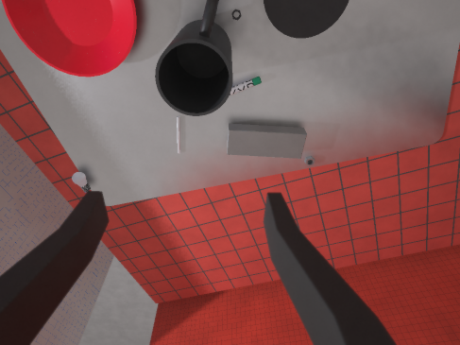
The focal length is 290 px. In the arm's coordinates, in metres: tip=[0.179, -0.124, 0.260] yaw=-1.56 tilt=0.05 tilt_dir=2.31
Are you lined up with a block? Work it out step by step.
Block: at (265, 141)
Where the gripper would land: (214, 47)
Gap right in the picture ≈ 0.072 m
Gap up in the picture ≈ -0.114 m
Picture right, in the arm's axes = (cos(yaw), sin(yaw)) = (cos(-1.56), sin(-1.56)) = (0.011, -1.000)
Picture up, in the arm's axes = (-sin(yaw), cos(yaw)) = (1.000, 0.011)
Move = gap right × picture right + gap up × picture up = 0.072 × (0.011, -1.000) + (-0.114) × (1.000, 0.011) = (-0.113, -0.073) m
Goal = tip + move = (0.179, -0.124) + (-0.113, -0.073) = (0.066, -0.197) m
Length of the move = √((-0.113)² + (-0.073)²) = 0.135 m
Lined up (within 0.02 m)? 0.135 ≥ 0.02, so no
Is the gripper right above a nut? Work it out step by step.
Nut: at (311, 163)
Where the gripper would land: (214, 47)
Gap right in the picture ≈ 0.145 m
Gap up in the picture ≈ -0.158 m
Picture right, in the arm's axes = (cos(yaw), sin(yaw)) = (cos(-1.56), sin(-1.56)) = (0.011, -1.000)
Picture up, in the arm's axes = (-sin(yaw), cos(yaw)) = (1.000, 0.011)
Move = gap right × picture right + gap up × picture up = 0.145 × (0.011, -1.000) + (-0.158) × (1.000, 0.011) = (-0.156, -0.147) m
Goal = tip + move = (0.179, -0.124) + (-0.156, -0.147) = (0.023, -0.271) m
Length of the move = √((-0.156)² + (-0.147)²) = 0.214 m
Lined up (within 0.02 m)? 0.214 ≥ 0.02, so no
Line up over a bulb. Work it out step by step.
Bulb: at (81, 181)
Where the gripper would land: (214, 47)
Gap right in the picture ≈ -0.199 m
Gap up in the picture ≈ -0.196 m
Picture right, in the arm's axes = (cos(yaw), sin(yaw)) = (cos(-1.56), sin(-1.56)) = (0.011, -1.000)
Picture up, in the arm's axes = (-sin(yaw), cos(yaw)) = (1.000, 0.011)
Move = gap right × picture right + gap up × picture up = -0.199 × (0.011, -1.000) + (-0.196) × (1.000, 0.011) = (-0.198, 0.197) m
Goal = tip + move = (0.179, -0.124) + (-0.198, 0.197) = (-0.019, 0.073) m
Length of the move = √((-0.198)² + 0.197²) = 0.279 m
Lined up already (within 0.02 m)? 0.279 ≥ 0.02, so no
